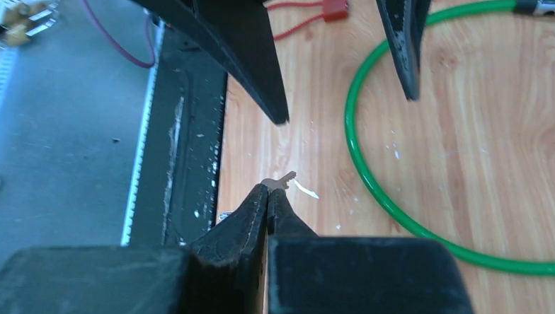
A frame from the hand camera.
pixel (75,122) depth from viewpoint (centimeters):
49
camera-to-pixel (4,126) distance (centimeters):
55
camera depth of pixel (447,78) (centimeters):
33
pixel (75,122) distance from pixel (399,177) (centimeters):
50
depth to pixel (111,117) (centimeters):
47
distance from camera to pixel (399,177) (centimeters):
32
